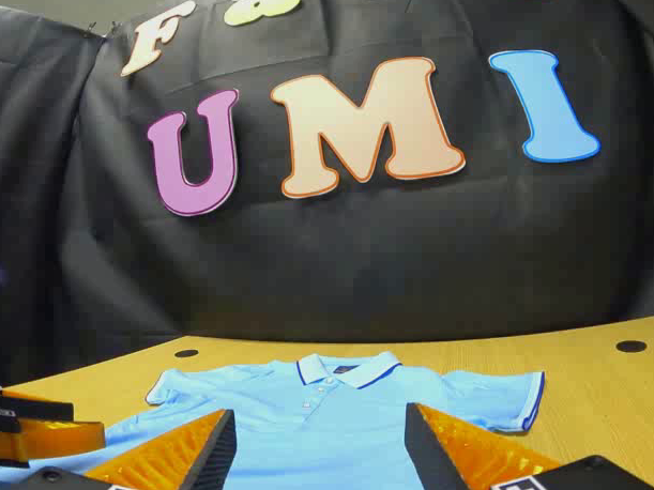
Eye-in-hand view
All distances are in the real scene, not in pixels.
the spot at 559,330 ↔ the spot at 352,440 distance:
19.9 inches
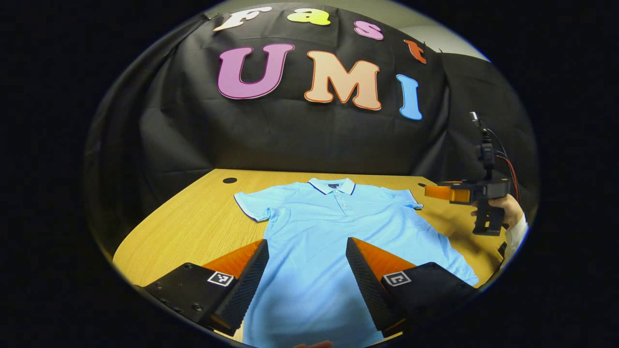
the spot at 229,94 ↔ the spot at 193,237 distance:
22.4 inches
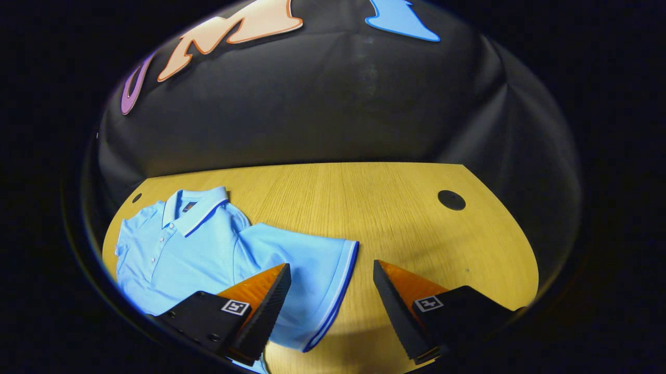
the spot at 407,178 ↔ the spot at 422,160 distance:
5.7 inches
